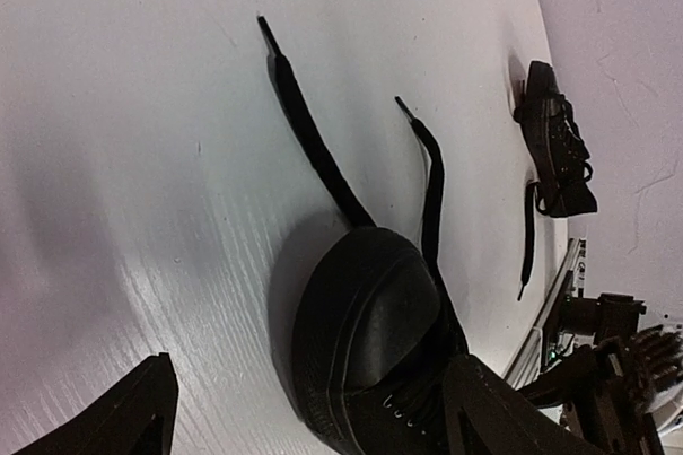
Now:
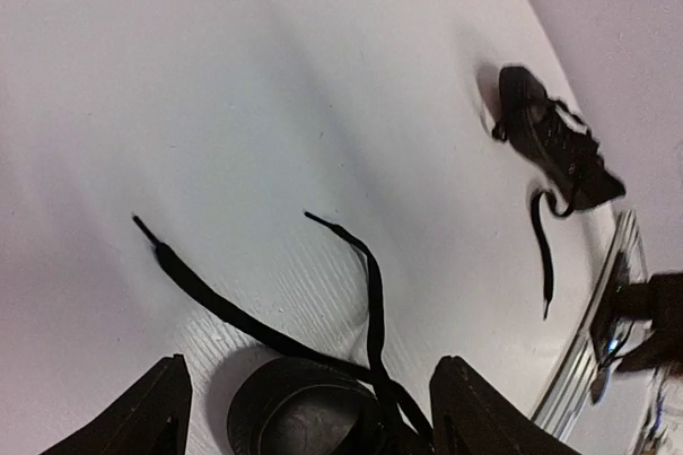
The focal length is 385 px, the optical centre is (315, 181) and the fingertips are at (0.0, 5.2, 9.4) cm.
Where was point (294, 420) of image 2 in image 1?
[394, 297]
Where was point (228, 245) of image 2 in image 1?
[336, 91]
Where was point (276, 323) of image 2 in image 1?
[358, 193]
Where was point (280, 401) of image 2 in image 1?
[386, 266]
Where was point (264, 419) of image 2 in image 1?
[370, 287]
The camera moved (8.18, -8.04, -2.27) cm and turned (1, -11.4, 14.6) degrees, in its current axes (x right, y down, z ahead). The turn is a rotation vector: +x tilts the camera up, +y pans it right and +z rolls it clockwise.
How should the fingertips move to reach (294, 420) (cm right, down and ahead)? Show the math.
Same point in image 1: (394, 297)
Lens distortion: large, but it mostly cancels out here
Corrected for the turn = (394, 297) rotated by (-1, 11.4, -14.6) degrees = (509, 277)
Shift in x = 509 - 294 = 215 px
Pixels from centre = 509 - 315 = 194 px
Depth = (focal length * move right - pixels from centre * move ahead) / shift = (385 * 8.18 - 194 * (-2.27)) / 215 = (3149.3 - (-440.38)) / 215 = 3589.68 / 215 = 16.7 cm
Right of the camera ~ -1.1 cm
Down from the camera ~ 11.9 cm
From the fingertips = (right, down, depth) - fingertips = (-1.1, 11.9, 16.7) - (0.0, 5.2, 9.4) = (-1.1, 6.7, 7.3) cm
Between the fingers? no
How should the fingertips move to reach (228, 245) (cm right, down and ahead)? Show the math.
Same point in image 1: (336, 91)
Lens distortion: small
Corrected for the turn = (336, 91) rotated by (-1, 11.4, -14.6) degrees = (390, 84)
Shift in x = 390 - 228 = 162 px
Pixels from centre = 390 - 315 = 75 px
Depth = (focal length * move right - pixels from centre * move ahead) / shift = (385 * 8.18 - 75 * (-2.27)) / 162 = (3149.3 - (-170.25)) / 162 = 3319.55 / 162 = 20.5 cm
Right of the camera ~ -4.8 cm
Down from the camera ~ 3.5 cm
From the fingertips = (right, down, depth) - fingertips = (-4.8, 3.5, 20.5) - (0.0, 5.2, 9.4) = (-4.8, -1.7, 11.1) cm
Between the fingers? no
